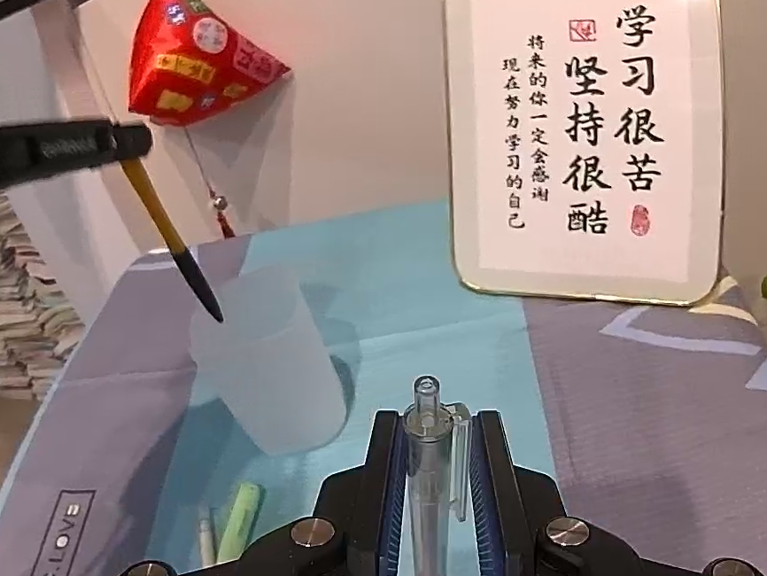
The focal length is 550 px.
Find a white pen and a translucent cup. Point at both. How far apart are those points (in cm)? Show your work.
White pen: at (208, 541), depth ≈ 27.6 cm
Translucent cup: at (277, 369), depth ≈ 28.0 cm
Gap across the image ≈ 11.7 cm
Depth gap = 28.0 - 27.6 = 0.4 cm
Total distance = √(gap across the image² + depth gap²) = √(11.7² + 0.4²) = 11.7 cm
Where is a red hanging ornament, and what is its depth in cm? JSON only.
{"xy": [197, 58], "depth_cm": 52.5}
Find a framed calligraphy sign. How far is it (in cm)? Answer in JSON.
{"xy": [587, 138], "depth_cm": 34.6}
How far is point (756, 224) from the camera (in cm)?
75.1
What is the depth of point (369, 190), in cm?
74.9
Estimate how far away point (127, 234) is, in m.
0.735
